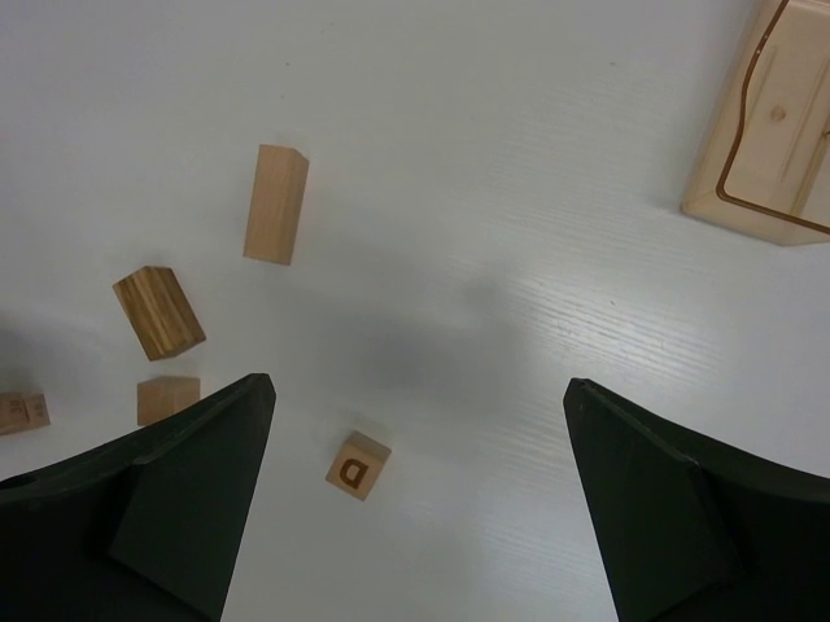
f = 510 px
Considering only the image's vertical axis, the way the small light-tan wooden cube located at (355, 469) lies from the grain-faced block located at (151, 297) is down.
Taking the small light-tan wooden cube located at (355, 469) as reference, the grain-faced block located at (151, 297) appears on the left side in the photo.
